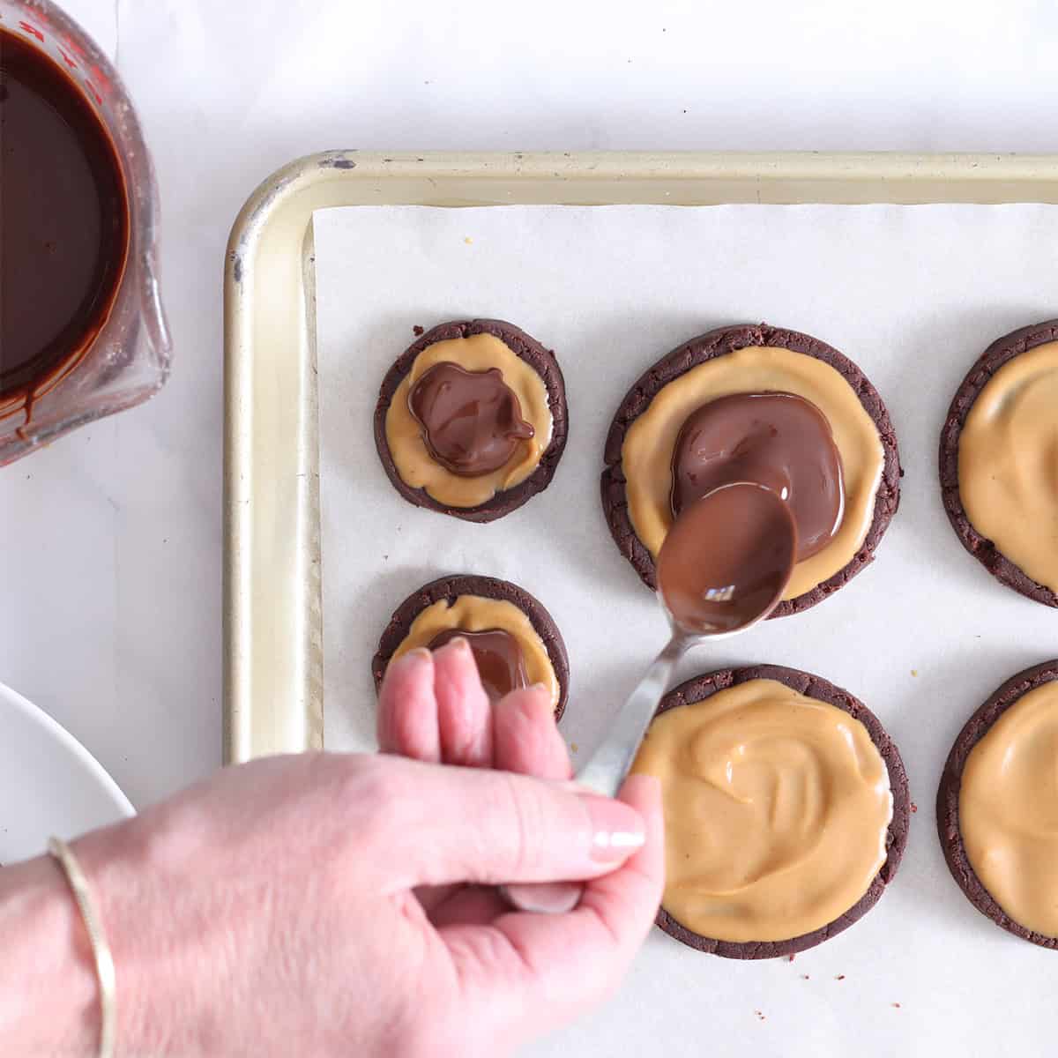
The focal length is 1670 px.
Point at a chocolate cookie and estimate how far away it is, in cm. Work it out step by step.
Pixel: (894, 826)
Edge pixels: (797, 951), (803, 672)
Apparent size = √((803 − 797)² + (951 − 672)²) = 279 px
Real size ≈ 8.0 cm
Distance = focal length × real size / apparent size = 1670 × 8.0 / 279 = 47.9 cm
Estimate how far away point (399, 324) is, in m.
0.48
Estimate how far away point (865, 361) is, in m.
0.48
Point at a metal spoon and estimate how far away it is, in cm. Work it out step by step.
Pixel: (698, 608)
Edge pixels: (530, 910), (765, 488)
Apparent size = √((765 − 530)² + (910 − 488)²) = 483 px
Real size ≈ 13.0 cm
Distance = focal length × real size / apparent size = 1670 × 13.0 / 483 = 44.9 cm
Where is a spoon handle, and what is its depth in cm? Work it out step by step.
Pixel: (605, 773)
Edge pixels: (535, 911), (677, 634)
Apparent size = √((677 − 535)² + (911 − 634)²) = 311 px
Real size ≈ 7.5 cm
Distance = focal length × real size / apparent size = 1670 × 7.5 / 311 = 40.3 cm
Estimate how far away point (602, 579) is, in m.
0.48
